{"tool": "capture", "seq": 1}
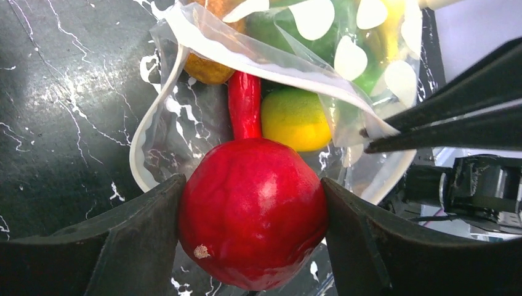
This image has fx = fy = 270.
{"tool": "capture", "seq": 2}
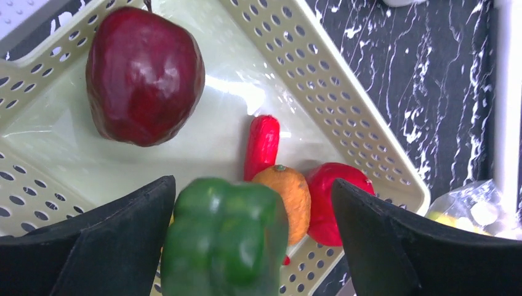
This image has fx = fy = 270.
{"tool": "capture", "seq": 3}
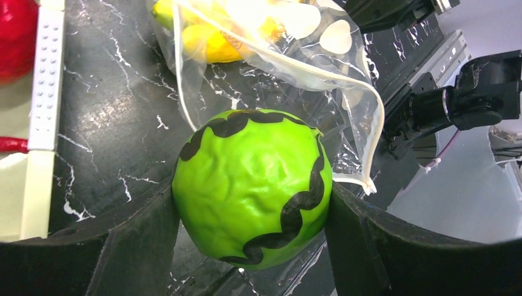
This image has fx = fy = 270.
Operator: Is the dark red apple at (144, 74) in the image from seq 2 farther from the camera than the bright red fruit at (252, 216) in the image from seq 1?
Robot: Yes
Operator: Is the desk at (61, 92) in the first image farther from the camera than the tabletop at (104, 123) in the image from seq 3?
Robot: No
